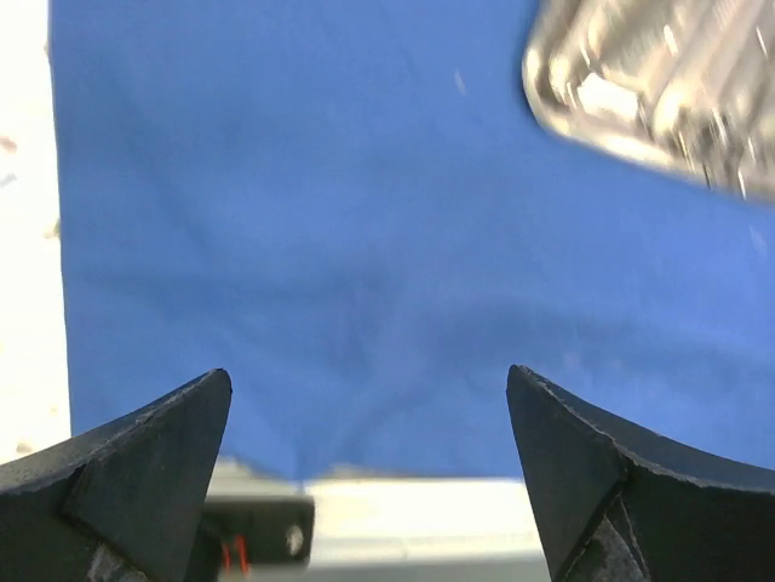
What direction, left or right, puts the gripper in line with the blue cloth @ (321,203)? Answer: left
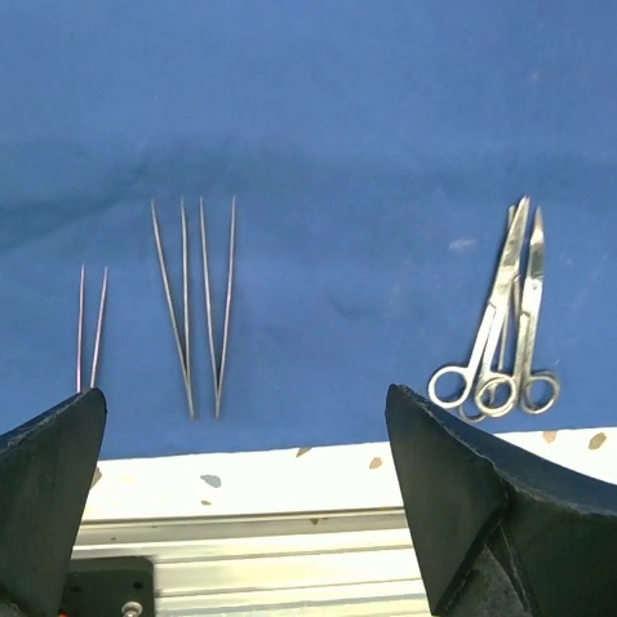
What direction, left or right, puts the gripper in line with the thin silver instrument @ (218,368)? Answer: left
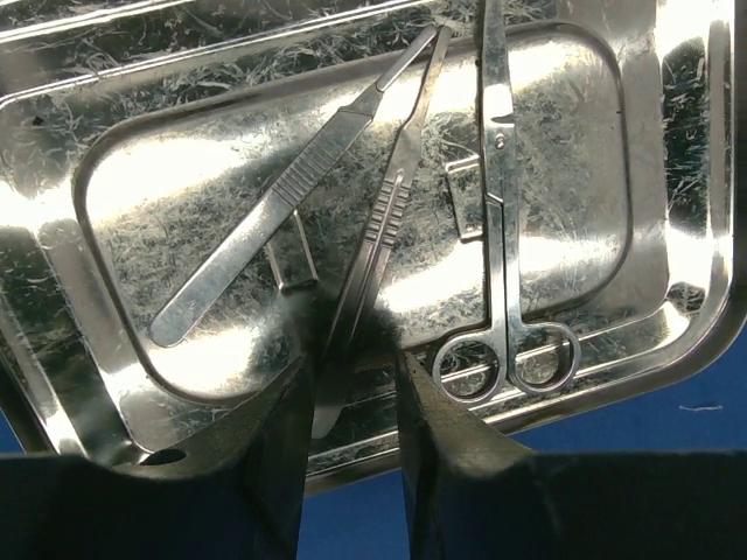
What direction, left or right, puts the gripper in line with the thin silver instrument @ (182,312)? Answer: left
